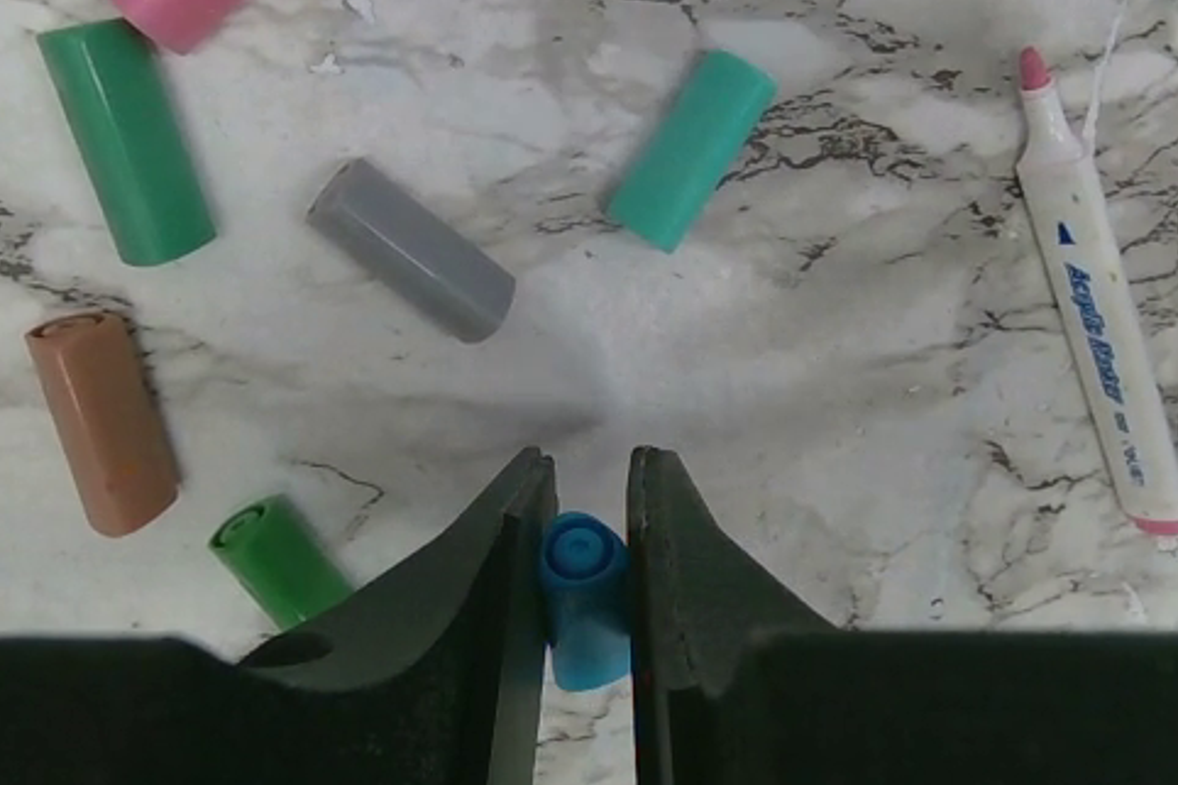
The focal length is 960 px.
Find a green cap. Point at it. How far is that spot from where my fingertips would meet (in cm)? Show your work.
Where the fingertips would meet: at (592, 469), depth ≈ 14.9 cm
Green cap: at (101, 67), depth ≈ 11.8 cm
Ahead = object depth − fingertip depth = 11.8 − 14.9 = -3.1 cm
Right of the fingertips ≈ -6.0 cm
Down from the fingertips ≈ -5.4 cm
Straight-line distance = √(ahead² + right² + down²) = √((-3.1)² + (-6.0)² + (-5.4)²) = 8.6 cm
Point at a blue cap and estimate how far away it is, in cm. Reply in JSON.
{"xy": [585, 563], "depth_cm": 12.5}
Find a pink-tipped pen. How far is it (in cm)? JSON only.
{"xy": [1035, 74], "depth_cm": 15.8}
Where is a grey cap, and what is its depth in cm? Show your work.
Position in the image: (362, 209)
Edge pixels: (328, 186), (502, 321)
Span in the image = √((502 − 328)² + (321 − 186)²) = 220 px
Actual span ≈ 3.1 cm
Distance from the camera = focal length × actual span / span in the image = 960 × 3.1 / 220 = 13.5 cm
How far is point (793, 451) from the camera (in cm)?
17.8
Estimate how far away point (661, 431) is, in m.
0.169
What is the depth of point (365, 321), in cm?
14.7
